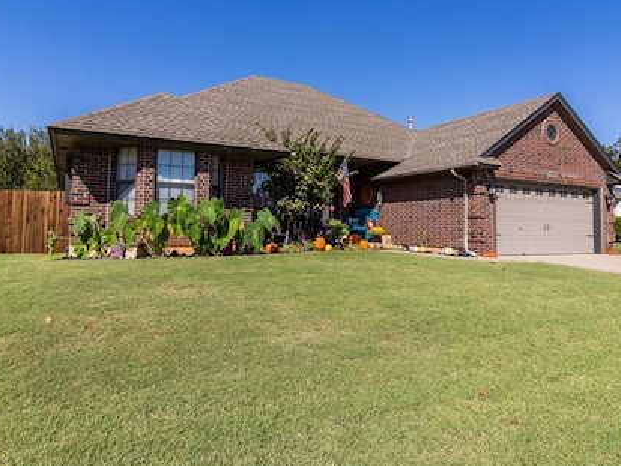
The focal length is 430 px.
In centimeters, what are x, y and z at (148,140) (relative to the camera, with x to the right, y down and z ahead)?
(-424, -244, 1133)

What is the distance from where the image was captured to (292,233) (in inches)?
565

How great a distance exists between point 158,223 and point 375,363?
755cm

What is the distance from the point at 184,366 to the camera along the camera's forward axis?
369cm

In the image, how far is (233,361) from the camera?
3.81 meters

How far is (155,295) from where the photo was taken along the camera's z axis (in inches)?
232

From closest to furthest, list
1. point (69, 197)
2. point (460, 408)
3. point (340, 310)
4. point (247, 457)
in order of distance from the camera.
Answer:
point (247, 457) < point (460, 408) < point (340, 310) < point (69, 197)

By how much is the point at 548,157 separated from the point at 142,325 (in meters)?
14.6

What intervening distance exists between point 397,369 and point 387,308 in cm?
184

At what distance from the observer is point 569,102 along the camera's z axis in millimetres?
14753

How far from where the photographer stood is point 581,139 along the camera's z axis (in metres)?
15.5

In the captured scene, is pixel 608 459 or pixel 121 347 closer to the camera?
pixel 608 459

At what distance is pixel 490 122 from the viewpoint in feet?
49.9

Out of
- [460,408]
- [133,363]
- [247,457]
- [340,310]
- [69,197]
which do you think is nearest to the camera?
[247,457]

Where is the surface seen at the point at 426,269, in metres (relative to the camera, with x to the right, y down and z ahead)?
(2.35, 0.73, 8.78)

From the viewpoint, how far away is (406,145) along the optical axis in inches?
719

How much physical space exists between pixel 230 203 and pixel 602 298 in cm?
961

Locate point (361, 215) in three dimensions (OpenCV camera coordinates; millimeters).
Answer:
(2069, -724, 17397)

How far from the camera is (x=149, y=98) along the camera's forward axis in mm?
13179

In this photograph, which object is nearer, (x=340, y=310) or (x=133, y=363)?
(x=133, y=363)

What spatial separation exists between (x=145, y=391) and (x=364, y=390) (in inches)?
63.2

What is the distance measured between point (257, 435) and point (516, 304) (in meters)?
4.52

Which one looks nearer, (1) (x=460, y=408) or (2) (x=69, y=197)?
(1) (x=460, y=408)
